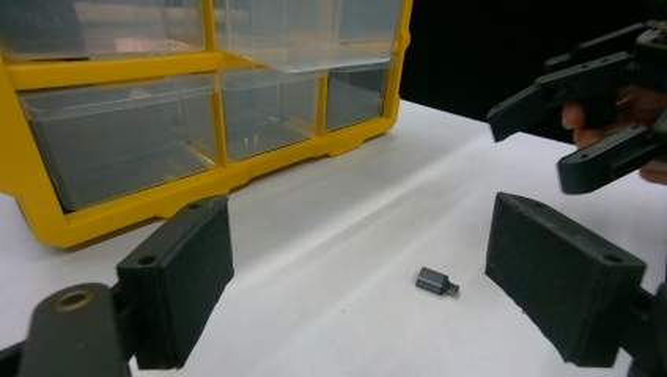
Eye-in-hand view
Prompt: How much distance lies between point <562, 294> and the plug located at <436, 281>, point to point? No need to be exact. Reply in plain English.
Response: My estimate is 15 cm.

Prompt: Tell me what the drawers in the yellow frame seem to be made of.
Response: They seem to be made of clear plastic.

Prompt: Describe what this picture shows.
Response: A small grey adapter lies between dark gripper jaws, with a yellow-framed organizer of clear drawers behind it and a hand near another gripper at the right.

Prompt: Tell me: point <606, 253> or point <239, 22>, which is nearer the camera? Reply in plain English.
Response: That's point <606, 253>.

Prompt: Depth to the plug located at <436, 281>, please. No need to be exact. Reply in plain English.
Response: It's 22 cm away.

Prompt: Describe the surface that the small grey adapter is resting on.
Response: It is resting on a plain white surface.

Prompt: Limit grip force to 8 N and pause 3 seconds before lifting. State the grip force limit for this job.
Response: 8 N

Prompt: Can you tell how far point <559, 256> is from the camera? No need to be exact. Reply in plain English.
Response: I'd say 8 cm.

